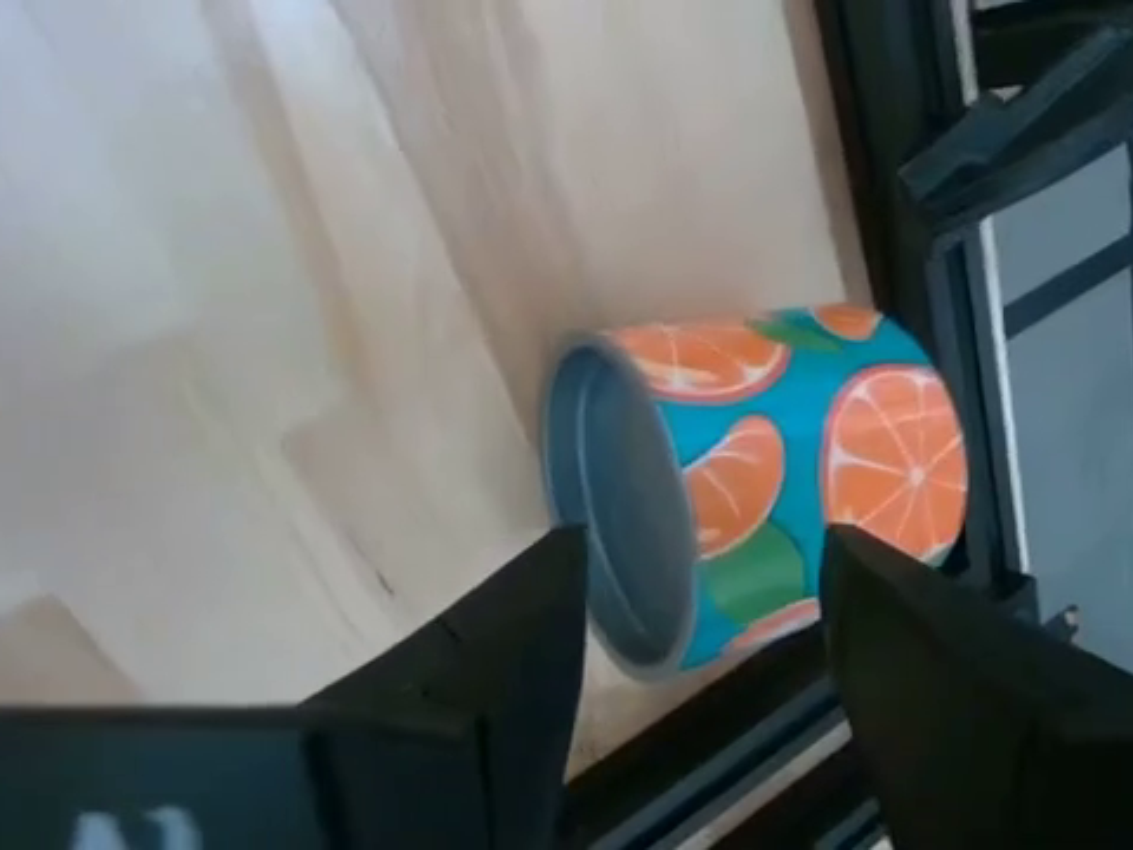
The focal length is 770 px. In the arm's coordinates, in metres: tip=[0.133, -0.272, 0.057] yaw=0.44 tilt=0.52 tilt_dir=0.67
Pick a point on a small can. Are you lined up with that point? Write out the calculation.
Small can: at (744, 433)
Where the gripper would land: (710, 558)
Gap right in the image ~ 0.005 m
Gap up in the image ~ 0.018 m
Image right, in the arm's axes = (cos(yaw), sin(yaw)) = (cos(0.44), sin(0.44)) = (0.905, 0.426)
Image up, in the arm's axes = (-sin(yaw), cos(yaw)) = (-0.426, 0.905)
Move = gap right * image right + gap up * image up = 0.005 * (0.905, 0.426) + 0.018 * (-0.426, 0.905) = (-0.003, 0.018) m
Target = tip + move = (0.133, -0.272) + (-0.003, 0.018) = (0.130, -0.254) m
Distance to move = sqrt((-0.003)**2 + 0.018**2) = 0.018 m
Lined up (within 0.02 m)? 0.018 < 0.02, so yes
